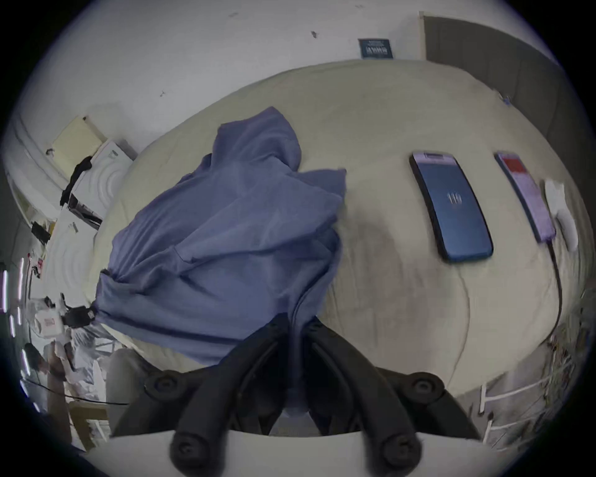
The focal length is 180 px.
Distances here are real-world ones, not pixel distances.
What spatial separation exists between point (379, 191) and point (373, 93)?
0.295 meters

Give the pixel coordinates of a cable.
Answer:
[559,284]

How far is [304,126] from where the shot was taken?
277mm

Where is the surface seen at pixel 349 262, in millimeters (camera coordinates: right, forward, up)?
(49, 162, -22)

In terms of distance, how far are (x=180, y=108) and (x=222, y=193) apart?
46.24 inches

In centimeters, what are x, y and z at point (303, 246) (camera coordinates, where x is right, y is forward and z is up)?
(0.5, 15.6, -0.6)

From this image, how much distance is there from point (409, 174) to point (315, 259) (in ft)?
0.518

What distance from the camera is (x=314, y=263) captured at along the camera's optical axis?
0.148 m

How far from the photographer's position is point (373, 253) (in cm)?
15.8

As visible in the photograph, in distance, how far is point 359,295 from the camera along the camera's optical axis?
147 mm

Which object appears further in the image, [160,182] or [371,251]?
[160,182]

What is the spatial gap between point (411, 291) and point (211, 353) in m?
0.212

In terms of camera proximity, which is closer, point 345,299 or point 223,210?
point 345,299

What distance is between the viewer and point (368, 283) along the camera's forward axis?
0.149 meters

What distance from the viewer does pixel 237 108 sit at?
0.464 metres

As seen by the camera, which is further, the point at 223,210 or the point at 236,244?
the point at 223,210

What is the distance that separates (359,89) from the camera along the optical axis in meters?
0.301

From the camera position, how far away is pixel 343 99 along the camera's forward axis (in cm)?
29.1
